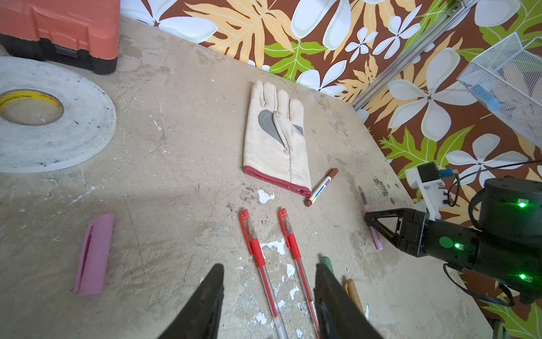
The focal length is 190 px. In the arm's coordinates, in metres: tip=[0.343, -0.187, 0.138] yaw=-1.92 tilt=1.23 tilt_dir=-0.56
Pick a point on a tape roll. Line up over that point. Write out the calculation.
Tape roll: pixel (44, 117)
Spot straight below the gripper: (199, 306)
Gap right in the picture ≈ -0.178 m
Gap up in the picture ≈ 0.128 m
Picture right, in the arm's axes = (cos(yaw), sin(yaw)) = (cos(-1.92), sin(-1.92)) = (-0.342, -0.940)
Picture up, in the arm's axes = (-sin(yaw), cos(yaw)) = (0.940, -0.342)
Move = gap right × picture right + gap up × picture up = -0.178 × (-0.342, -0.940) + 0.128 × (0.940, -0.342) = (0.181, 0.124) m
Goal = tip + move = (0.343, -0.187) + (0.181, 0.124) = (0.524, -0.063) m
Length of the move = √(0.181² + 0.124²) = 0.219 m
Lined up already (within 0.02 m)? 0.219 ≥ 0.02, so no
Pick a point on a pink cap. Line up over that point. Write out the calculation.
Pink cap: pixel (94, 255)
Spot straight below the gripper: (199, 306)
Gap right in the picture ≈ -0.091 m
Gap up in the picture ≈ 0.025 m
Picture right, in the arm's axes = (cos(yaw), sin(yaw)) = (cos(-1.92), sin(-1.92)) = (-0.342, -0.940)
Picture up, in the arm's axes = (-sin(yaw), cos(yaw)) = (0.940, -0.342)
Move = gap right × picture right + gap up × picture up = -0.091 × (-0.342, -0.940) + 0.025 × (0.940, -0.342) = (0.055, 0.077) m
Goal = tip + move = (0.343, -0.187) + (0.055, 0.077) = (0.398, -0.110) m
Length of the move = √(0.055² + 0.077²) = 0.095 m
Lined up already (within 0.02 m)? 0.095 ≥ 0.02, so no
